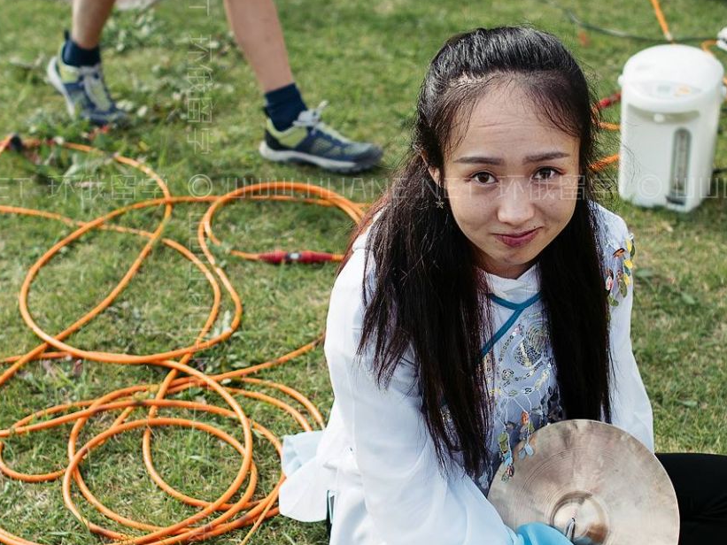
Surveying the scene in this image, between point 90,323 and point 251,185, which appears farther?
point 251,185

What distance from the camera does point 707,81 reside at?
345 cm

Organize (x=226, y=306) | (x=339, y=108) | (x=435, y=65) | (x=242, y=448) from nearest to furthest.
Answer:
(x=435, y=65) < (x=242, y=448) < (x=226, y=306) < (x=339, y=108)

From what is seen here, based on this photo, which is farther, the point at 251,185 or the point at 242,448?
the point at 251,185

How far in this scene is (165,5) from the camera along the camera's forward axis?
5320mm

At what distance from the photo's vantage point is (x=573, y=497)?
1.98 metres

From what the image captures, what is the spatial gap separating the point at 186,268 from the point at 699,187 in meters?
1.63

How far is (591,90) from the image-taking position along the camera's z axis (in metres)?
1.92

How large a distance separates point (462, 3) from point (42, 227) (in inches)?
92.9

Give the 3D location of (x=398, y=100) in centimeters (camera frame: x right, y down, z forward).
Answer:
(14, -66, 438)

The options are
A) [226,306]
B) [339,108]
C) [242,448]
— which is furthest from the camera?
[339,108]

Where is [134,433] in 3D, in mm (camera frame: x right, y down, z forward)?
(-575, 405, 2864)

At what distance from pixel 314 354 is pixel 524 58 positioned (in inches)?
57.5

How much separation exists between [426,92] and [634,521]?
2.68 ft

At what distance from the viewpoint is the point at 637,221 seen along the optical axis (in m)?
3.57

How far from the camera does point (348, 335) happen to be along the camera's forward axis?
189 centimetres

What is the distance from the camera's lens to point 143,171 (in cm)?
397

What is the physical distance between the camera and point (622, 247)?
2069 mm

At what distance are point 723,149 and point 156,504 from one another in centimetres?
238

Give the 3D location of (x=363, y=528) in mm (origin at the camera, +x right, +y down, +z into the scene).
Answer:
(0, 468, 2059)

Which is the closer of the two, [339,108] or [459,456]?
[459,456]

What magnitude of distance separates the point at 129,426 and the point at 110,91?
2.02 metres

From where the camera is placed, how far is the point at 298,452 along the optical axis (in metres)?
2.53
